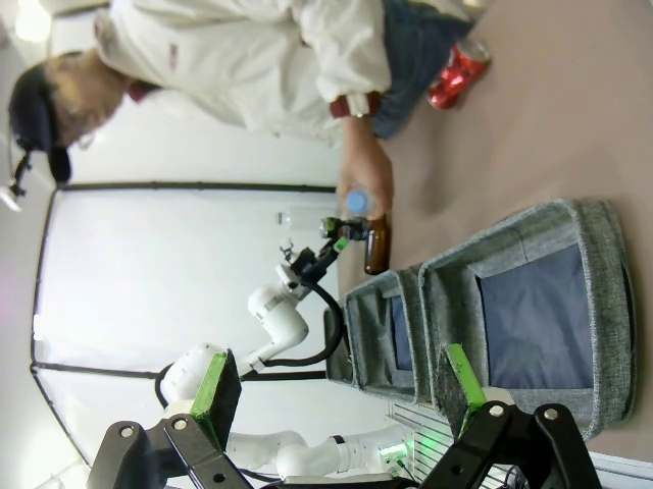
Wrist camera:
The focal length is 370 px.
**I'm trying to figure out if the point at (50, 13) or the point at (498, 192) is closer to the camera. Which?**
point at (498, 192)

**How far does the point at (520, 177) sit from the point at (498, 192)? Give it in metres.**
0.049

**Depth-wise, the point at (147, 248) or the point at (343, 293): which comes first?**
point at (343, 293)

**is the point at (520, 177) nearer to camera compared to the point at (288, 44)
Answer yes or no.**
Yes.

